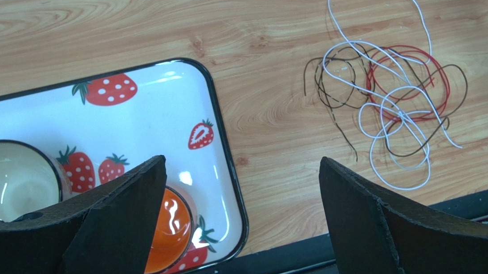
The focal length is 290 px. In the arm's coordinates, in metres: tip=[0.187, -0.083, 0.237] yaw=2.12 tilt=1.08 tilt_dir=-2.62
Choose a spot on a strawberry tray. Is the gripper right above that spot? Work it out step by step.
Strawberry tray: pixel (106, 120)
Spot straight below the gripper: (233, 178)
Error right in the image ≈ -0.168 m
Error up in the image ≈ 0.072 m
Image right, in the arm's axes = (cos(yaw), sin(yaw)) = (cos(2.12), sin(2.12)) = (-0.522, 0.853)
Image up, in the arm's axes = (-sin(yaw), cos(yaw)) = (-0.853, -0.522)
Move = error right * image right + error up * image up = -0.168 * (-0.522, 0.853) + 0.072 * (-0.853, -0.522) = (0.026, -0.181) m
Goal = tip + move = (0.187, -0.083) + (0.026, -0.181) = (0.213, -0.264) m
Distance to move = sqrt(0.026^2 + (-0.181)^2) = 0.183 m
Lined up (within 0.02 m)? 0.183 >= 0.02, so no
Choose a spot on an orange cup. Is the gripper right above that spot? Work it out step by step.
Orange cup: pixel (165, 255)
Spot straight below the gripper: (233, 178)
Error right in the image ≈ -0.069 m
Error up in the image ≈ -0.080 m
Image right, in the arm's axes = (cos(yaw), sin(yaw)) = (cos(2.12), sin(2.12)) = (-0.522, 0.853)
Image up, in the arm's axes = (-sin(yaw), cos(yaw)) = (-0.853, -0.522)
Move = error right * image right + error up * image up = -0.069 * (-0.522, 0.853) + (-0.080) * (-0.853, -0.522) = (0.104, -0.017) m
Goal = tip + move = (0.187, -0.083) + (0.104, -0.017) = (0.291, -0.100) m
Distance to move = sqrt(0.104^2 + (-0.017)^2) = 0.105 m
Lined up (within 0.02 m)? 0.105 >= 0.02, so no
